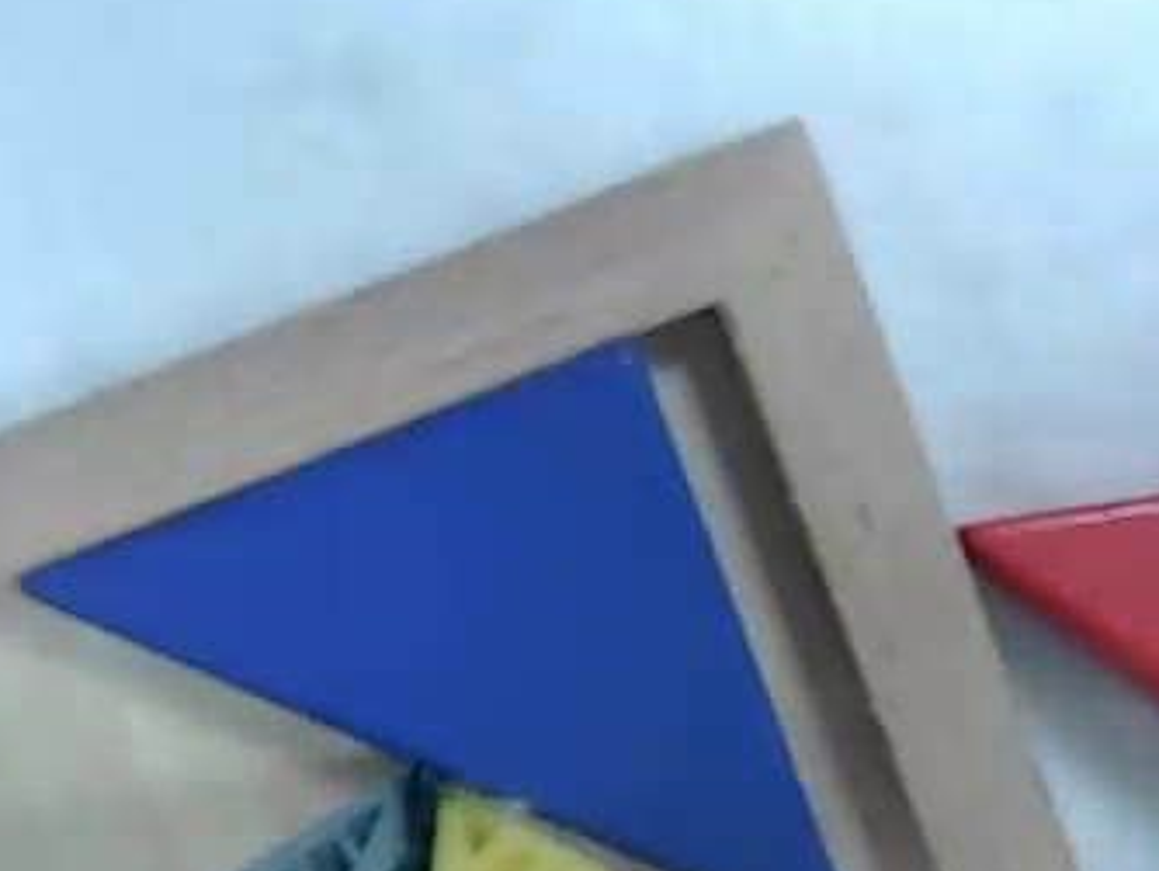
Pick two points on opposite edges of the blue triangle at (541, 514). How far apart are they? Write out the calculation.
Actual size ≈ 3.4 cm
Edge pixels: (434, 764), (613, 350)
Size in pixels = √((613 − 434)² + (764 − 350)²) = 451 px
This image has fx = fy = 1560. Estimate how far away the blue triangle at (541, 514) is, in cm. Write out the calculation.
Distance = focal length × actual size ÷ size in pixels = 1560 × 3.4 ÷ 451 = 11.8 cm
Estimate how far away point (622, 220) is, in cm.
11.1
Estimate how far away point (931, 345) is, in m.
0.12
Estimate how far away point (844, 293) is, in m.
0.11
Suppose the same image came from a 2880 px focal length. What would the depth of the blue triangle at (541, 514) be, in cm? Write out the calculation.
Distance = focal length × actual size ÷ size in pixels = 2880 × 3.4 ÷ 451 = 21.7 cm
